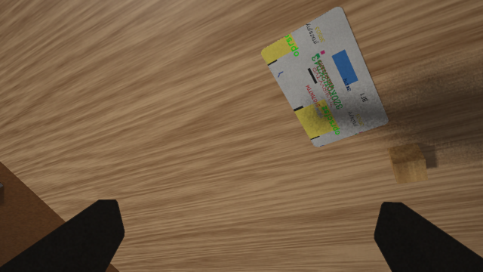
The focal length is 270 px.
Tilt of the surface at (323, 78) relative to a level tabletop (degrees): 0°
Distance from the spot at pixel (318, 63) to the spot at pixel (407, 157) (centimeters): 8.8 cm
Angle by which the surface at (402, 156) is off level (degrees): 90°
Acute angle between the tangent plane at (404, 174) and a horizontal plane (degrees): 0°
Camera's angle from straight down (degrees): 37°
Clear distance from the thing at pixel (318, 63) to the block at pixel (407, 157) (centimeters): 2.1 cm
